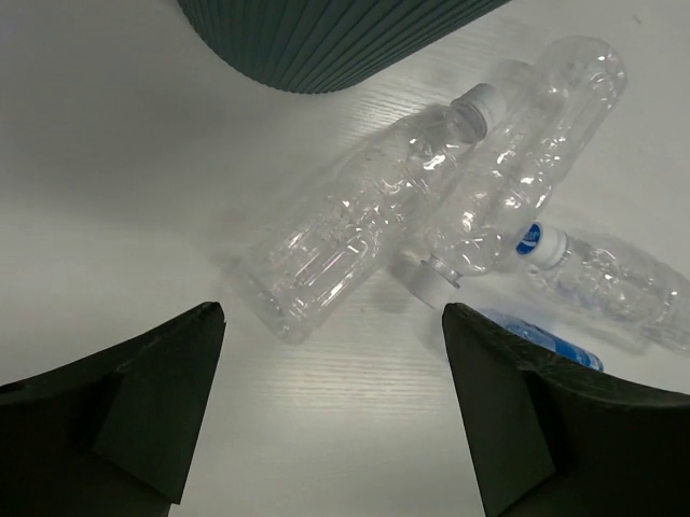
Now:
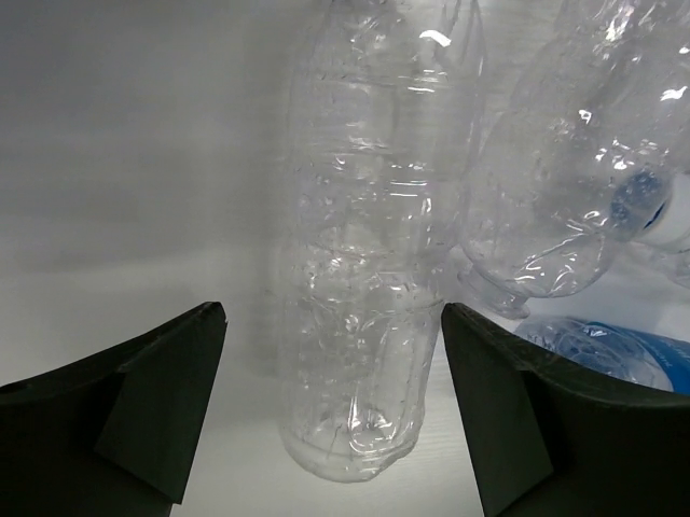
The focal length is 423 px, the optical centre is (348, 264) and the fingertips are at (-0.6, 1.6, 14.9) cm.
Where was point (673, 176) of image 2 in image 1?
[544, 220]
